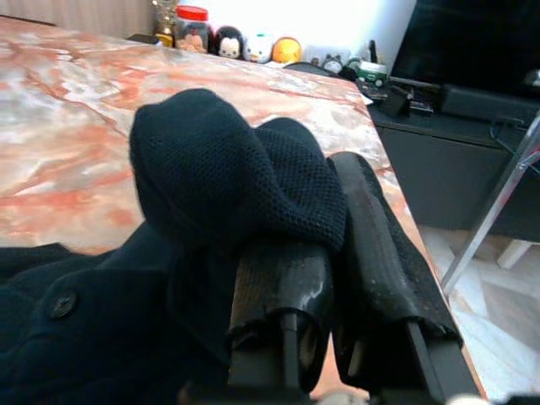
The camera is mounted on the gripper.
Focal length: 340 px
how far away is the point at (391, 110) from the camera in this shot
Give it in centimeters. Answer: Around 99.2 cm.
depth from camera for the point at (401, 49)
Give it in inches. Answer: The point at (401, 49) sits about 42.4 in away.
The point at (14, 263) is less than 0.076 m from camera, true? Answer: nope
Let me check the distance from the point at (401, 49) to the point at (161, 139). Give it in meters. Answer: 1.192 m
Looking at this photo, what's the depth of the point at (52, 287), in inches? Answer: Close to 5.1 in.
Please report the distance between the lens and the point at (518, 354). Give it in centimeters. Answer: Roughly 107.4 cm.
